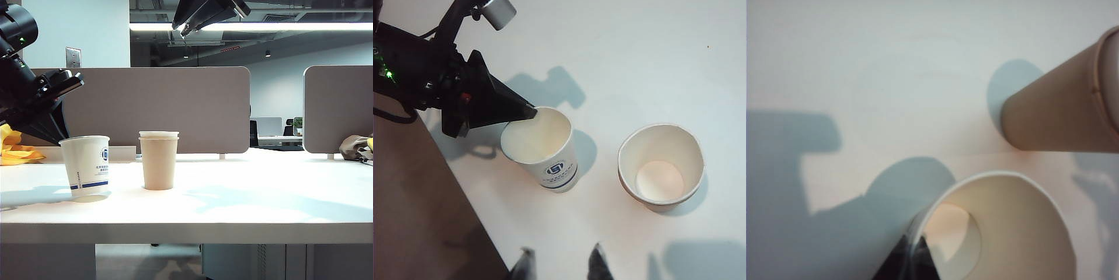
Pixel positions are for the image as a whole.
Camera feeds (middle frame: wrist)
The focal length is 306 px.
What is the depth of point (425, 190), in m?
1.271
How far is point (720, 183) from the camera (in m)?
0.347
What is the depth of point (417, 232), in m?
1.203
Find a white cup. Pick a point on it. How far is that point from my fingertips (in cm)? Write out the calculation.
Where the fingertips would meet: pixel (564, 250), depth: about 9.6 cm
White cup: pixel (542, 148), depth: about 35.6 cm
Ahead = object depth - fingertip depth = 35.6 - 9.6 = 26.0 cm
Right of the fingertips: about -4.9 cm
Down from the fingertips: about -1.7 cm
Distance = sqrt(ahead^2 + right^2 + down^2) = sqrt(26.0^2 + (-4.9)^2 + (-1.7)^2) = 26.5 cm
